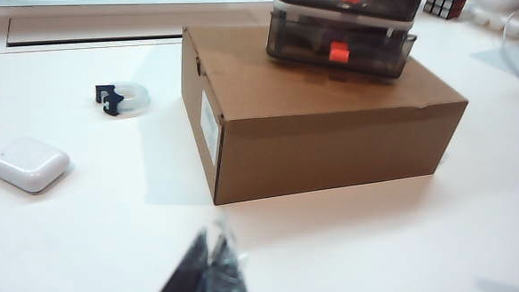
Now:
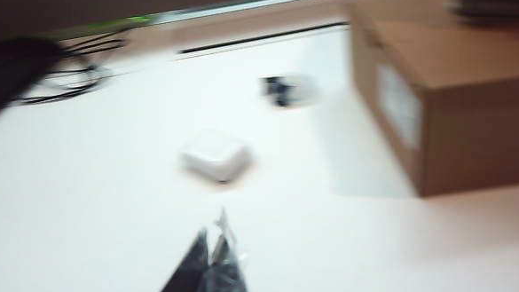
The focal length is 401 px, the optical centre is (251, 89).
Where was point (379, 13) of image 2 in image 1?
[207, 42]
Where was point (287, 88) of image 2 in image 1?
[119, 98]
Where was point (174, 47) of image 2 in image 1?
[3, 38]
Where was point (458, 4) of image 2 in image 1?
[272, 46]
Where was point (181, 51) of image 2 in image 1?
[10, 44]
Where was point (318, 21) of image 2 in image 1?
[165, 31]
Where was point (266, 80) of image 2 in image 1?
[98, 88]
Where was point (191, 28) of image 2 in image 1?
[26, 18]
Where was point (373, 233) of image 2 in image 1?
[172, 241]
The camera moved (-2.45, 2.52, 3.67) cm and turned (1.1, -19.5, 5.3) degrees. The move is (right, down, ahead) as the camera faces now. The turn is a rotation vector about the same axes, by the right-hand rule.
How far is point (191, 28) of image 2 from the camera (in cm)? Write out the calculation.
In image 1: (26, 18)
Lens distortion: small
Without the rotation = (26, 18) rotated by (-1.1, 19.5, -5.3) degrees = (178, 46)
Disparity in y = 46 − 28 = 18 px
Pixels from centre = 46 − 89 = -43 px
Depth = (focal length × move down − pixels from centre × move ahead) / disparity = (401 × 2.52 − (-43) × 3.67) / 18 = (1010.52 − (-157.81)) / 18 = 1168.33 / 18 = 64.9 cm
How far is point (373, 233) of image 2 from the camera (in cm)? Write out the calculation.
In image 1: (172, 241)
Lens distortion: small
Without the rotation = (172, 241) rotated by (-1.1, 19.5, -5.3) degrees = (325, 250)
Disparity in x = 325 − 373 = -48 px
Pixels from centre = 325 − 251 = 74 px
Depth = (focal length × move right − pixels from centre × move ahead) / disparity = (401 × (-2.45) − 74 × 3.67) / (-48) = (-982.45 − 271.58) / (-48) = -1254.03 / (-48) = 26.1 cm
